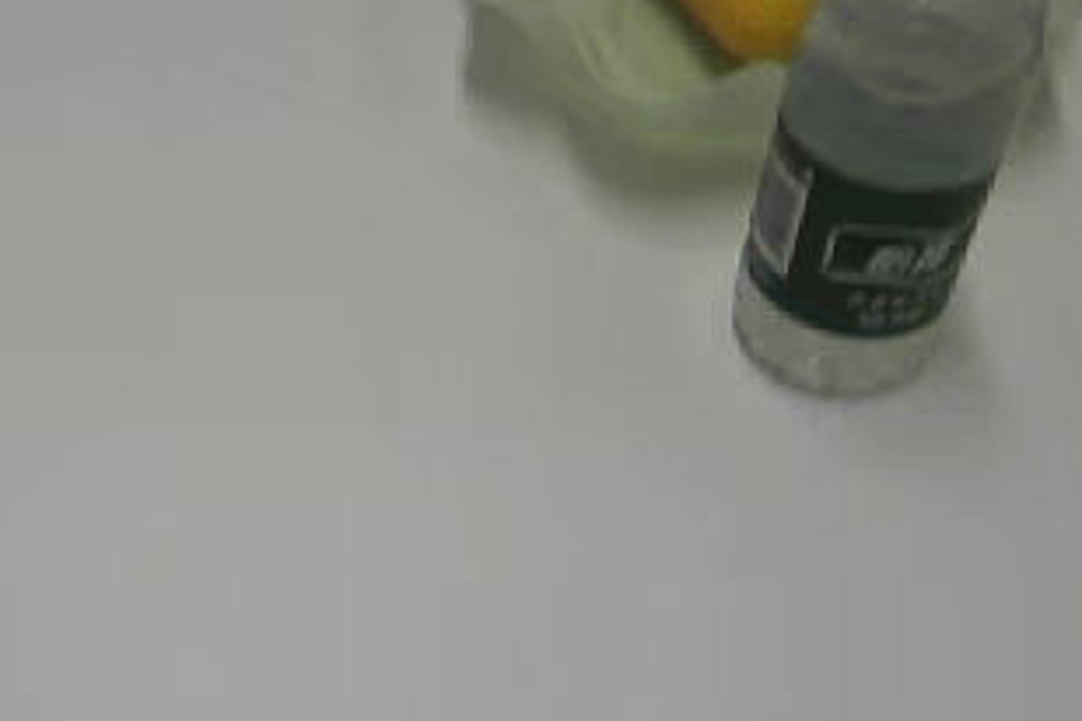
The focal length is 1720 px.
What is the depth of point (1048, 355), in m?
0.502
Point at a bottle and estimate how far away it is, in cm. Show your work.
Location: (926, 36)
Edges: (811, 23), (1025, 102)
Apparent size = sqrt((1025 - 811)^2 + (102 - 23)^2) = 228 px
Physical size ≈ 5.5 cm
Depth = focal length * physical size / apparent size = 1720 * 5.5 / 228 = 41.5 cm
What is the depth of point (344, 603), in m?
0.439
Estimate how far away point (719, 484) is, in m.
0.468
